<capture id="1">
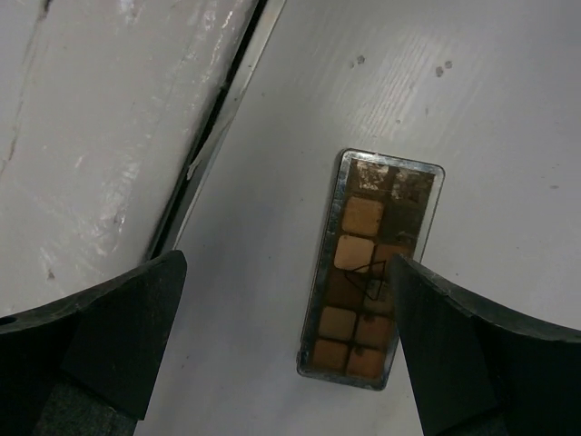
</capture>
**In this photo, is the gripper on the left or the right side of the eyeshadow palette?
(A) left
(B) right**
A

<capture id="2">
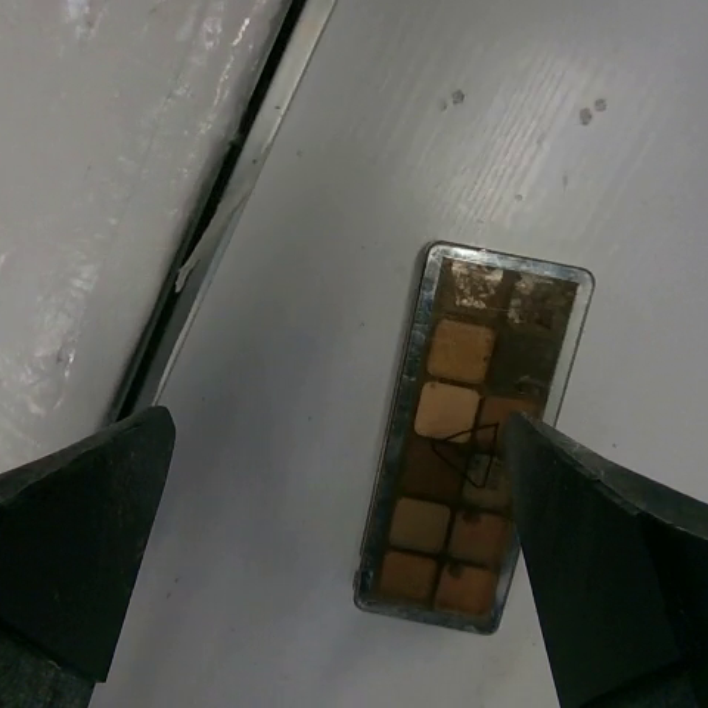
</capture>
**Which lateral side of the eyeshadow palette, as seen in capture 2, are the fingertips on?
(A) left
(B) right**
A

